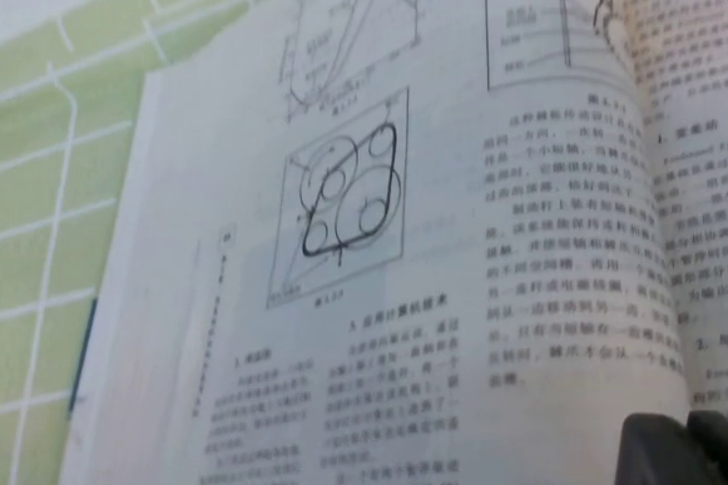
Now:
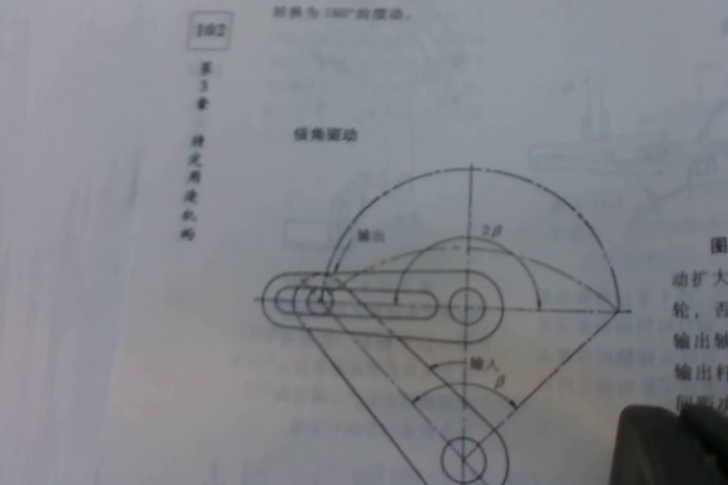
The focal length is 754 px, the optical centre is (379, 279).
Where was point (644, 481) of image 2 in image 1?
on the gripper
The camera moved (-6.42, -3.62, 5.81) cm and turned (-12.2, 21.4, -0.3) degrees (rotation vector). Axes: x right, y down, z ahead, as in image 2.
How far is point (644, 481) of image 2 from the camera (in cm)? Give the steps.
Match in image 1: it moves with the camera, so can't triangulate
Depth by eye ≈ 9.4 cm
